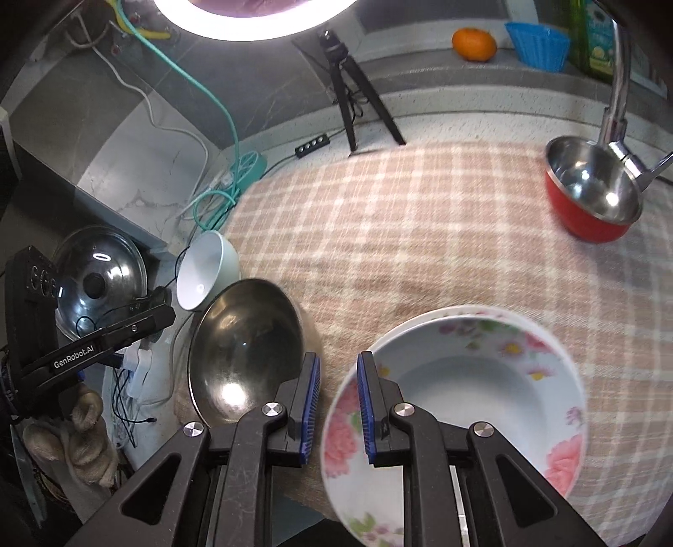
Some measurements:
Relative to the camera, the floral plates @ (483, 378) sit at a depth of 152 millimetres.
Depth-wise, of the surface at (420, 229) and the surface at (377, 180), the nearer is the surface at (420, 229).
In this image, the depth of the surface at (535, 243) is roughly 185 millimetres.
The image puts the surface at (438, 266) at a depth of 222 millimetres.
